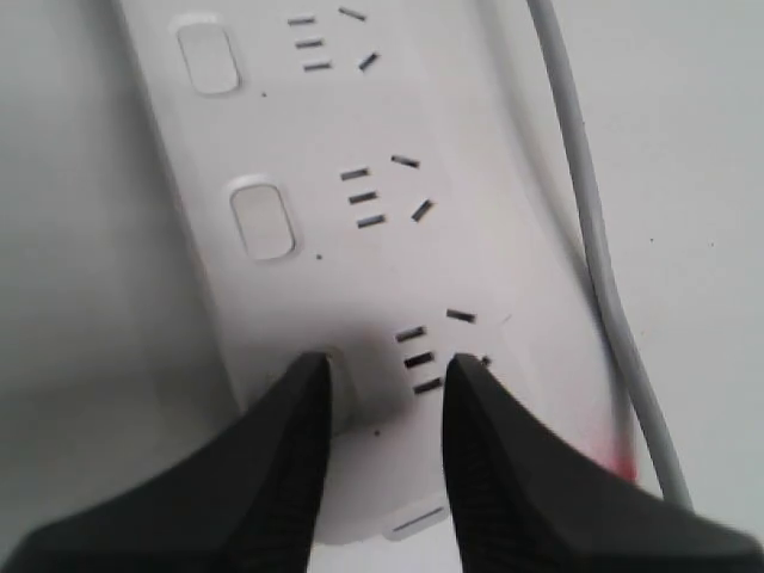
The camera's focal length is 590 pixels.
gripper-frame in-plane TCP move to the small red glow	right by 7 cm; down by 5 cm
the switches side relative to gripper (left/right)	left
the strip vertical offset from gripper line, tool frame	up by 2 cm
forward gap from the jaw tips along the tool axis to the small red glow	5 cm
